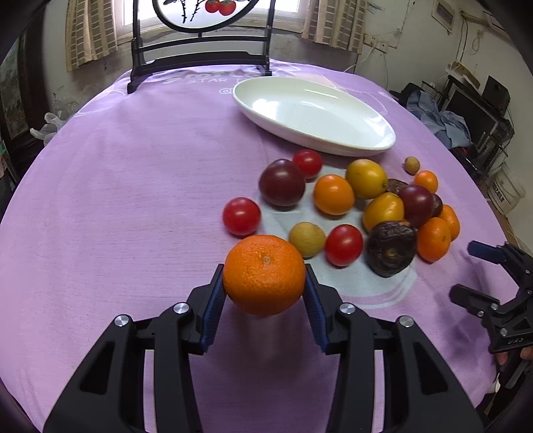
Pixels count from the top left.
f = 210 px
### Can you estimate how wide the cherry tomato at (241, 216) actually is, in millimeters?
28

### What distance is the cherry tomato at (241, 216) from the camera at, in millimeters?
140

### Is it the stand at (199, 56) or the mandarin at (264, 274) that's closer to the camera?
mandarin

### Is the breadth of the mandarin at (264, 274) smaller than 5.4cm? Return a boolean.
true

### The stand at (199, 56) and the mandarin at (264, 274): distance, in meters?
0.553

